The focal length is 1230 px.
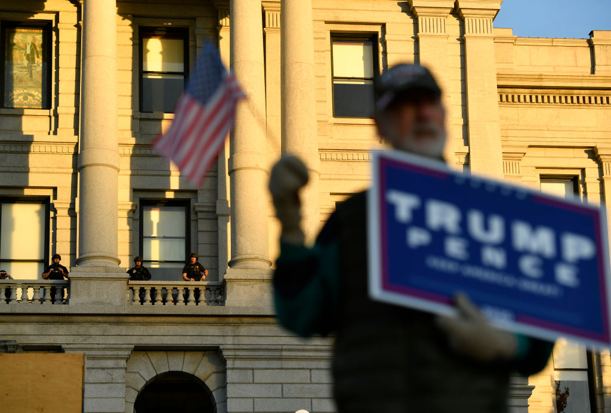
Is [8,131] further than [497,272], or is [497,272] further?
[8,131]

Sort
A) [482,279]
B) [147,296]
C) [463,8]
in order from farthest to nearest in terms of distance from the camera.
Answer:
[463,8], [147,296], [482,279]

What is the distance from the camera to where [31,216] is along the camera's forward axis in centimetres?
3009

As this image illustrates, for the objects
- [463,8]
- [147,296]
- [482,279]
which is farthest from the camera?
[463,8]

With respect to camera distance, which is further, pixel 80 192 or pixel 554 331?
pixel 80 192

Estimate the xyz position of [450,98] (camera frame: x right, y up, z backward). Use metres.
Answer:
(3.70, 2.74, -31.38)

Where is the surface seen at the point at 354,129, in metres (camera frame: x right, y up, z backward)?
(1.24, 1.95, -31.14)

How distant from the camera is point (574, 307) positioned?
161 inches

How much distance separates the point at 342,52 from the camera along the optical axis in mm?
31984

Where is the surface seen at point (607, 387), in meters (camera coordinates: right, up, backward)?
(7.71, -4.61, -31.53)

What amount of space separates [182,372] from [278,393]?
224 cm

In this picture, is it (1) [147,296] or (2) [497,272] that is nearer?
(2) [497,272]

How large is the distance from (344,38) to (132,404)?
11.4 meters

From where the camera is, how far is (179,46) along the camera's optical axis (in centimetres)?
3177

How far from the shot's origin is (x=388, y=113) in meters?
4.34

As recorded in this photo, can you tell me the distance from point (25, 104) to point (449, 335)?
2801 cm

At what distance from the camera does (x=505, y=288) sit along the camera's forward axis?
3.99 metres

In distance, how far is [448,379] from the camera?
3.96 metres

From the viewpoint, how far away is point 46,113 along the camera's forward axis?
30359 millimetres

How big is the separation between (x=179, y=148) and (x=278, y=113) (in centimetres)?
2455

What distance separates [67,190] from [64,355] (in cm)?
893

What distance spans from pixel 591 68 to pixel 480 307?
31.3m

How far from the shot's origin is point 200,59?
19.9ft
